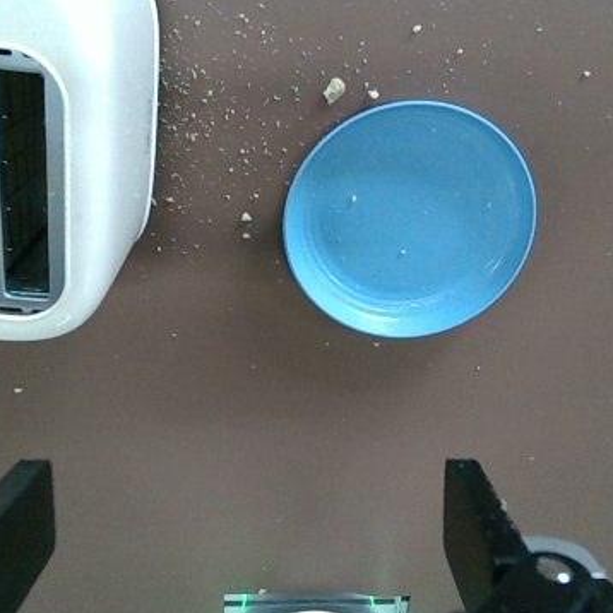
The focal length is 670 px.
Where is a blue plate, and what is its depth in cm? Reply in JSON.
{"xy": [411, 206], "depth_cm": 53.2}
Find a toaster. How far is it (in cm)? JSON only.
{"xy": [41, 17], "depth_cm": 32.0}
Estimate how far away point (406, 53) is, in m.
0.49
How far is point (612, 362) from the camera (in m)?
0.60
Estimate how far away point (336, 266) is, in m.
0.55
